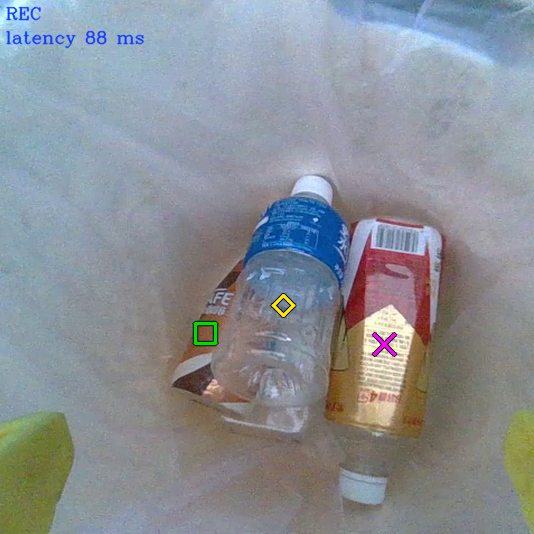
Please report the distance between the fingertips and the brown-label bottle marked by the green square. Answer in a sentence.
It measures 206 millimetres.
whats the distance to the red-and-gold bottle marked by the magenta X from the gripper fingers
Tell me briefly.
194 millimetres from the fingertips.
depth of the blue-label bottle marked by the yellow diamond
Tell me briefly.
Looks like 245 millimetres.
